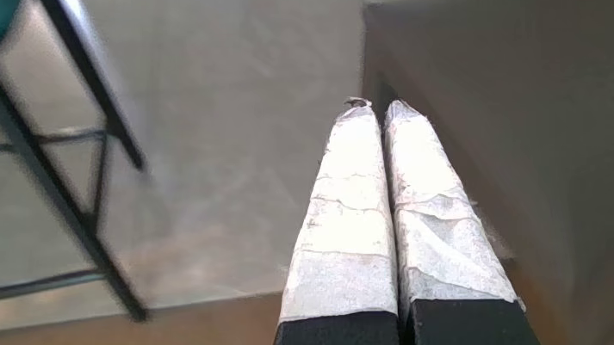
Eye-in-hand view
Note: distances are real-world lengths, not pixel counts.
What is the Euclidean distance between the spot at pixel column 245, row 229 and the spot at pixel column 564, row 160?
76.3 cm
What is the Euclidean distance between the spot at pixel column 144, row 234 and the spot at pixel column 213, row 201?
14.9 cm
What is the Euclidean distance between the spot at pixel column 283, row 45 and the spot at pixel column 198, row 152?
45.0 cm
does the camera sit more than 55 cm from the spot at pixel column 245, row 229
(Y/N)
Y
Who's closer to the camera, the spot at pixel column 283, row 45 or the spot at pixel column 144, row 234?
The spot at pixel column 144, row 234
